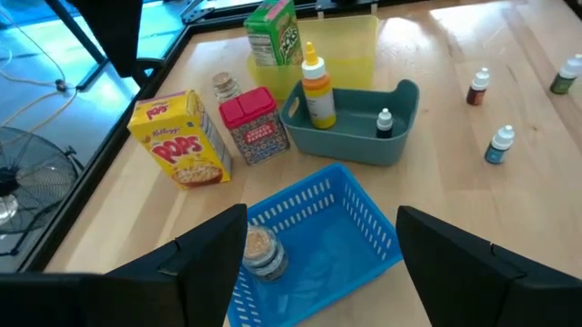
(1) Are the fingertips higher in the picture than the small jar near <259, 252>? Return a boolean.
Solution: True.
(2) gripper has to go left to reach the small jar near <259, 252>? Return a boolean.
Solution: True
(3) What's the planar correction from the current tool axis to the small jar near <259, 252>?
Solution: Left by 4.1 centimetres; down by 10.4 centimetres.
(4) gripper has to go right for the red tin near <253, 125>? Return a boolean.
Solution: False
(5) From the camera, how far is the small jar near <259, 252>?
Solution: 25.9 centimetres.
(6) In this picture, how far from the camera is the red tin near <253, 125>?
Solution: 35.3 centimetres.
